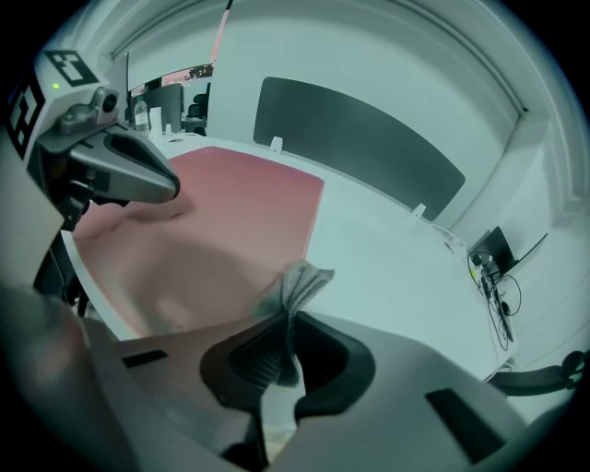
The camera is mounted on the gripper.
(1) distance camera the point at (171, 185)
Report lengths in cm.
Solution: Estimated at 10.1 cm.
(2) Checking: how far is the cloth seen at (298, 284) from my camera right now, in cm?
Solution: That's 10.7 cm.
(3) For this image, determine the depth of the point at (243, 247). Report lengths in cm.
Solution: Its depth is about 15.1 cm.
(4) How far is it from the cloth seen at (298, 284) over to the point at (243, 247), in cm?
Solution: That's roughly 7.9 cm.
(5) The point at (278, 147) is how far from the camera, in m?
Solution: I'd estimate 0.437 m.
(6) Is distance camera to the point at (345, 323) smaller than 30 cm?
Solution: Yes.
